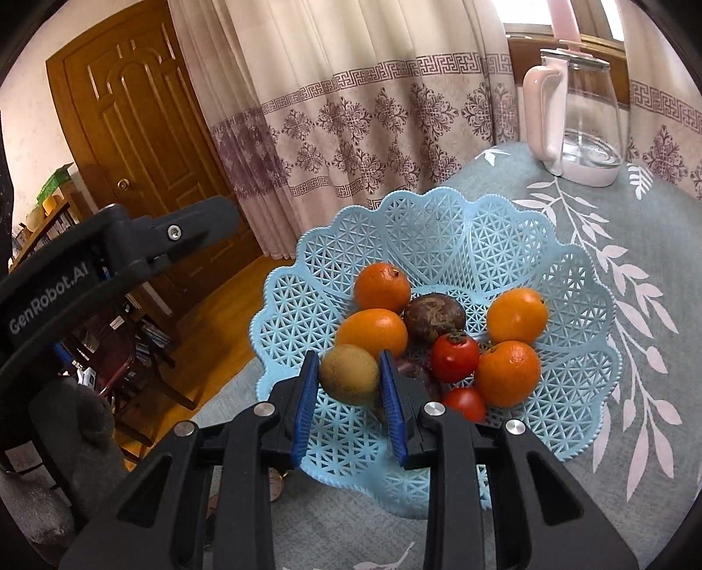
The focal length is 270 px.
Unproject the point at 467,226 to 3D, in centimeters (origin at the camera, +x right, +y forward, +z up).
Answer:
(9.5, 19.8, 5.0)

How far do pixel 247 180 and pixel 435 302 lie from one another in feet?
4.461

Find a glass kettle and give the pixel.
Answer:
[578, 118]

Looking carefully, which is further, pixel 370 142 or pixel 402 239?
pixel 370 142

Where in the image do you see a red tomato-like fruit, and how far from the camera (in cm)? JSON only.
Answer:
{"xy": [454, 358], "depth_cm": 13.0}

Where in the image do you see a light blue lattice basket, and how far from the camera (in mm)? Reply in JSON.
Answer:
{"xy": [443, 227], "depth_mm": 206}

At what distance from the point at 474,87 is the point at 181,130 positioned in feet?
4.996

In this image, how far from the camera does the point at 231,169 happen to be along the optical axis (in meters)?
1.229

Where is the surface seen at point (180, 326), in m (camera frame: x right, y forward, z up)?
(-1.081, 1.486, -0.243)

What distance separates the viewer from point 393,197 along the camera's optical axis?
206 millimetres

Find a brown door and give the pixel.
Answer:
[136, 126]

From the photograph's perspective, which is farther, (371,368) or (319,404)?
(319,404)

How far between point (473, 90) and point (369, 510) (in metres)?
0.654

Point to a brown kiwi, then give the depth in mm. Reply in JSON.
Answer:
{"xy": [349, 373], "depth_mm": 103}

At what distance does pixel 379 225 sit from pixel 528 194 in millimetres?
197

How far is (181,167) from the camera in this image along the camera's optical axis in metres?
1.242

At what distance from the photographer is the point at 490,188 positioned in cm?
27.3

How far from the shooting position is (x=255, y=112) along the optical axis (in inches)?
40.53

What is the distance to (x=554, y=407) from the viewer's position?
10.0 cm

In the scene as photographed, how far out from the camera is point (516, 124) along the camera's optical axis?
1.416 ft

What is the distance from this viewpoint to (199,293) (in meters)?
1.601

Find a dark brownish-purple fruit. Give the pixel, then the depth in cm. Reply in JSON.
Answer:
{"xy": [434, 316], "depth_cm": 15.4}
